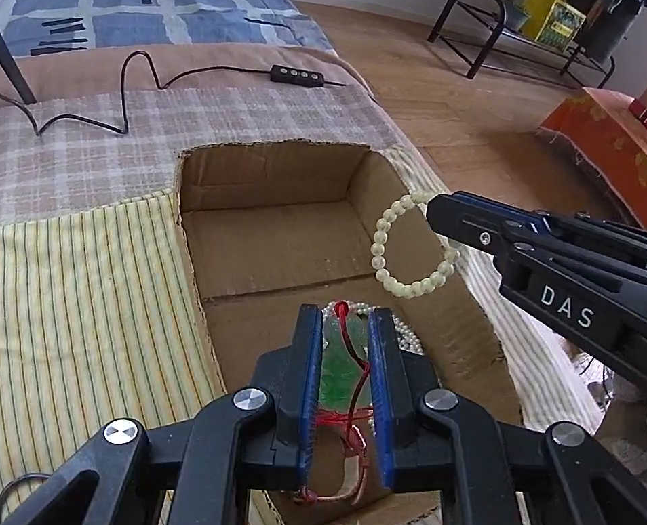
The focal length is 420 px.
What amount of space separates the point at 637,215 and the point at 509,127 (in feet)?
1.975

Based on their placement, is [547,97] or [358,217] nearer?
[358,217]

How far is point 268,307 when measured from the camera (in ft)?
0.950

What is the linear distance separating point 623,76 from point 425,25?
1.549 metres

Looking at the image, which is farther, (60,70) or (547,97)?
(547,97)

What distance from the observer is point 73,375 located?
8.59 inches

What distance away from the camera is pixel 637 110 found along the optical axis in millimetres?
1314

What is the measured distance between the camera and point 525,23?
1.621m

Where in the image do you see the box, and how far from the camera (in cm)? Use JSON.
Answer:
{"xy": [272, 179], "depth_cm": 32.2}

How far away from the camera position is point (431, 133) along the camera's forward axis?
1.185m

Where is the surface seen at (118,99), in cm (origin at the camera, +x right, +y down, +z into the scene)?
(-21.2, -16.0, 36.6)

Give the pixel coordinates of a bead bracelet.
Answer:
[412,250]

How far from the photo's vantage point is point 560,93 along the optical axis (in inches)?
80.23

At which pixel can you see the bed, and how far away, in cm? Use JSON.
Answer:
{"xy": [1, 274], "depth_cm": 22.9}

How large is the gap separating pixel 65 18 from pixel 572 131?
1.605 meters

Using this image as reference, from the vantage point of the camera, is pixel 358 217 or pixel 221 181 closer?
pixel 221 181

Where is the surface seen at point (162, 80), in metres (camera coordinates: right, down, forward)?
(-0.181, -0.195, 0.405)

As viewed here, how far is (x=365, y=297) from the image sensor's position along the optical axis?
319mm

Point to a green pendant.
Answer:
(340,372)

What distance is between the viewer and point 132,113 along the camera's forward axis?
363mm

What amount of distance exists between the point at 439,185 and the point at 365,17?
1520 millimetres
